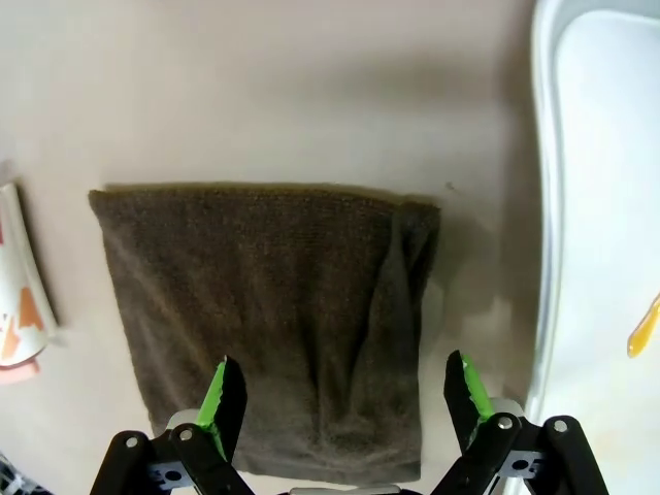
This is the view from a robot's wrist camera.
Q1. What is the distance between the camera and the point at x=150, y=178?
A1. About 6.3 inches.

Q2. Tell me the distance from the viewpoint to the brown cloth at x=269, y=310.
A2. 6.1 inches from the camera.

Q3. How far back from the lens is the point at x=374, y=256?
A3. 5.4 inches.

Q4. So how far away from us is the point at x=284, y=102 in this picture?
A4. 5.4 inches.

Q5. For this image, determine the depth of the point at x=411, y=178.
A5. Somewhere near 5.4 inches.

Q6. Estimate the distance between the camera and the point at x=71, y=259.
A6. The point at x=71, y=259 sits about 7.5 inches away.

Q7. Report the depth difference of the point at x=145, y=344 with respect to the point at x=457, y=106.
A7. Depth difference is 2.5 inches.

